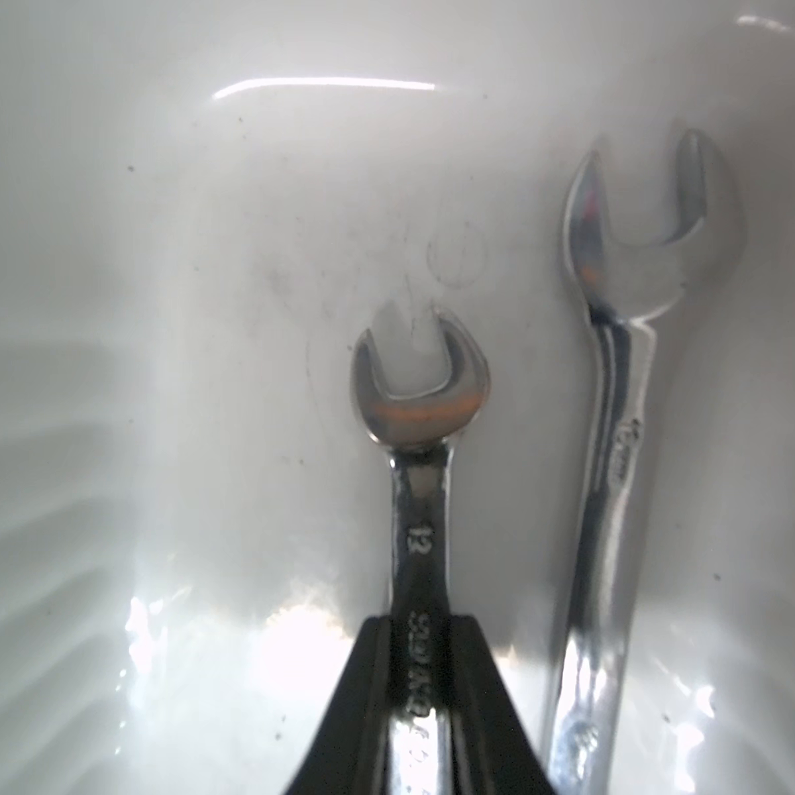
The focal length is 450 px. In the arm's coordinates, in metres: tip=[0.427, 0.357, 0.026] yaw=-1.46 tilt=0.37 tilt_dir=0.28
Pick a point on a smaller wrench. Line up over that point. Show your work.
Smaller wrench: at (419, 544)
Where the gripper would land: (399, 627)
Gap right in the image ≈ 0.005 m
Gap up in the image ≈ 0.026 m
Image right, in the arm's axes = (cos(yaw), sin(yaw)) = (cos(-1.46), sin(-1.46)) = (0.111, -0.994)
Image up, in the arm's axes = (-sin(yaw), cos(yaw)) = (0.994, 0.111)
Move = gap right × image right + gap up × image up = 0.005 × (0.111, -0.994) + 0.026 × (0.994, 0.111) = (0.026, -0.002) m
Target = tip + move = (0.427, 0.357) + (0.026, -0.002) = (0.453, 0.355) m
Distance to move = √(0.026² + (-0.002)²) = 0.026 m
Lined up before the move (within 0.02 m)? 0.026 ≥ 0.02, so no
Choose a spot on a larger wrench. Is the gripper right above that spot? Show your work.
Larger wrench: at (613, 446)
Where the gripper would land: (399, 627)
Gap right in the image ≈ 0.044 m
Gap up in the image ≈ 0.041 m
Image right, in the arm's axes = (cos(yaw), sin(yaw)) = (cos(-1.46), sin(-1.46)) = (0.111, -0.994)
Image up, in the arm's axes = (-sin(yaw), cos(yaw)) = (0.994, 0.111)
Move = gap right × image right + gap up × image up = 0.044 × (0.111, -0.994) + 0.041 × (0.994, 0.111) = (0.046, -0.039) m
Target = tip + move = (0.427, 0.357) + (0.046, -0.039) = (0.473, 0.318) m
Distance to move = √(0.046² + (-0.039)²) = 0.060 m
Lined up (within 0.02 m)? 0.060 ≥ 0.02, so no
